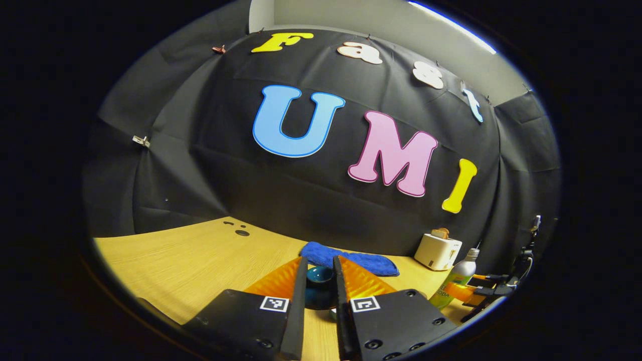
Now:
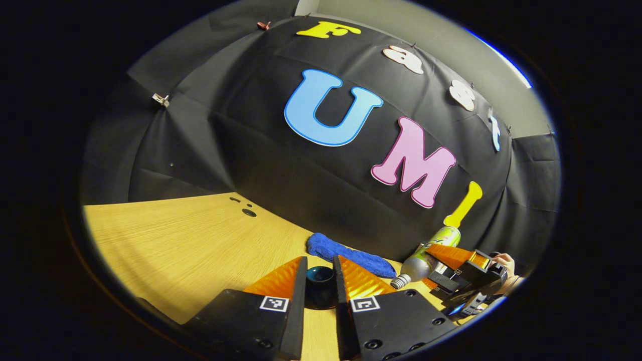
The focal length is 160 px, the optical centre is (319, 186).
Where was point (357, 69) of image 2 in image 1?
[314, 74]
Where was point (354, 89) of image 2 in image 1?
[314, 95]
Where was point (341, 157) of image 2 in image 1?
[316, 164]
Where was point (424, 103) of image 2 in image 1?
[389, 92]
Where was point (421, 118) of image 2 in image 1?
[389, 107]
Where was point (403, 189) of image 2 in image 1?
[387, 183]
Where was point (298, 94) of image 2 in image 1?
[262, 113]
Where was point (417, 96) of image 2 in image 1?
[379, 87]
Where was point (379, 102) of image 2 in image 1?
[341, 102]
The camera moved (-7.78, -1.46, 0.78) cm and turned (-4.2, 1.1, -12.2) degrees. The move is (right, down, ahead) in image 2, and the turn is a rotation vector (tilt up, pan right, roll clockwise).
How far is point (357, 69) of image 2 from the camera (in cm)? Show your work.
Match in image 1: (314, 74)
Lens distortion: too large to triangulate
Estimated depth ≈ 51.0 cm
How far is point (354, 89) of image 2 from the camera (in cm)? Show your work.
Match in image 1: (314, 95)
Lens distortion: too large to triangulate
Estimated depth ≈ 52.1 cm
